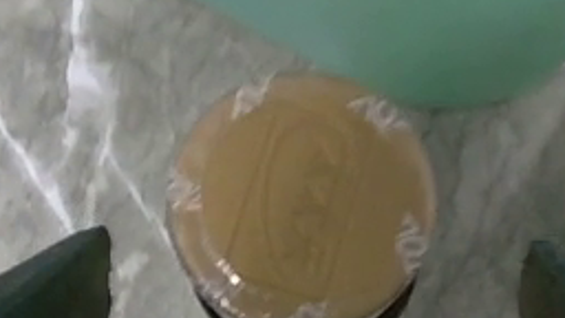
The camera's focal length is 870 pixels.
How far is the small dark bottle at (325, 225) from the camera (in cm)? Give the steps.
True size ≈ 2.7 cm
Edges: (177, 163), (420, 265)
Apparent size = √((420 - 177)² + (265 - 163)²) = 264 px
Distance = focal length × true size / apparent size = 870 × 2.7 / 264 = 8.9 cm
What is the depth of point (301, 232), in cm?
8.7
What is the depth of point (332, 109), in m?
0.090
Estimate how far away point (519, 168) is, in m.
0.246
